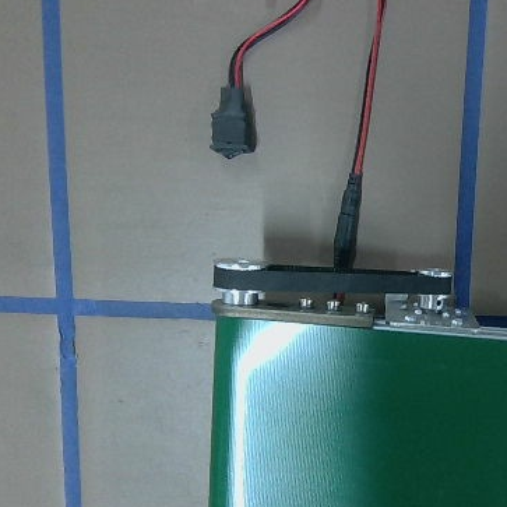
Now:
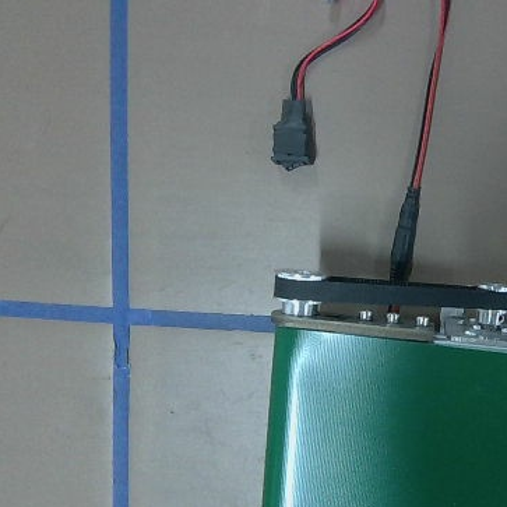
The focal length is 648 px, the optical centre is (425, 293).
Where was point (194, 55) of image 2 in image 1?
[130, 42]
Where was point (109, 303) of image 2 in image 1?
[53, 294]
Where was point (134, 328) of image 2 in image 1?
[79, 319]
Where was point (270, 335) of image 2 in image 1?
[213, 324]
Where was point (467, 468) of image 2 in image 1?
[409, 449]
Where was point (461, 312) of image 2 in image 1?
[405, 297]
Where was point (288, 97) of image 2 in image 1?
[226, 84]
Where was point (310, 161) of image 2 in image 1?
[251, 149]
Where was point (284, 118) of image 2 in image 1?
[222, 106]
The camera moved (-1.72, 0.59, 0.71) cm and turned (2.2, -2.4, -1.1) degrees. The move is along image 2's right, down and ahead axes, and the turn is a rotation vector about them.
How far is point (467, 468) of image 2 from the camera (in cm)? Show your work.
Match in image 1: (409, 449)
Lens distortion: small
Without the rotation = (409, 449) rotated by (-2.2, 2.4, 1.1) degrees = (433, 475)
Shift in x = 433 - 467 = -34 px
Pixels from centre = 433 - 425 = 8 px
Depth = (focal length × move right - pixels from centre × move ahead) / shift = (648 × (-1.72) - 8 × 0.71) / (-34) = (-1114.56 - 5.68) / (-34) = -1120.24 / (-34) = 32.9 cm
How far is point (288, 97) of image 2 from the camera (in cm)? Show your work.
Match in image 1: (226, 84)
Lens distortion: small
Without the rotation = (226, 84) rotated by (-2.2, 2.4, 1.1) degrees = (261, 110)
Shift in x = 261 - 288 = -27 px
Pixels from centre = 261 - 425 = -164 px
Depth = (focal length × move right - pixels from centre × move ahead) / shift = (648 × (-1.72) - (-164) × 0.71) / (-27) = (-1114.56 - (-116.44)) / (-27) = -998.12 / (-27) = 37.0 cm
